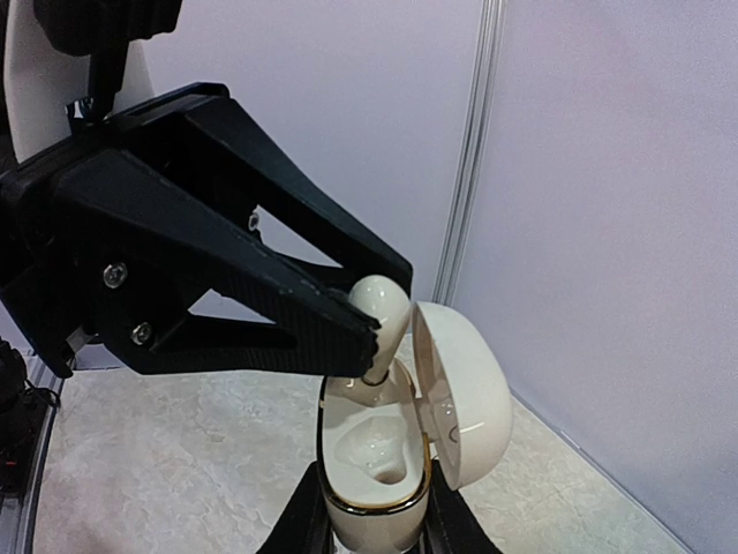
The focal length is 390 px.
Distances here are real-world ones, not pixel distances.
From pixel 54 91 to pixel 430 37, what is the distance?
67.0cm

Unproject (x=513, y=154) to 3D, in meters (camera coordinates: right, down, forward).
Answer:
(0.247, -0.210, 0.629)

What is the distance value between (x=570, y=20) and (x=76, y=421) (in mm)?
935

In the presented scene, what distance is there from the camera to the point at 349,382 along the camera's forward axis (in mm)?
89

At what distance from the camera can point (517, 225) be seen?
2.089 feet

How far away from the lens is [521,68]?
0.58 m

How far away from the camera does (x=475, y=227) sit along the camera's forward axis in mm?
735

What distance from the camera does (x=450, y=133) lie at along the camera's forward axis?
697mm

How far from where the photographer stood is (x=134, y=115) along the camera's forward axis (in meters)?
0.09

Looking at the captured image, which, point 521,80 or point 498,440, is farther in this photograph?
point 521,80

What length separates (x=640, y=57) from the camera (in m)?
0.39

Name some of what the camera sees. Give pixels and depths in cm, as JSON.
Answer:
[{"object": "charging case", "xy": [367, 462], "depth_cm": 7.7}]

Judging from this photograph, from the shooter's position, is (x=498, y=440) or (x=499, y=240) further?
(x=499, y=240)

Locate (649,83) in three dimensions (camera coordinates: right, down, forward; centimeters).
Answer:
(36.6, -25.2, 38.4)

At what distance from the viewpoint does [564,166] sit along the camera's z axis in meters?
0.54

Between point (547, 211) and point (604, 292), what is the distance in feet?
0.53

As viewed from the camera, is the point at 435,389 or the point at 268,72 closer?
the point at 435,389

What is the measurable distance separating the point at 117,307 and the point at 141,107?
0.191 ft
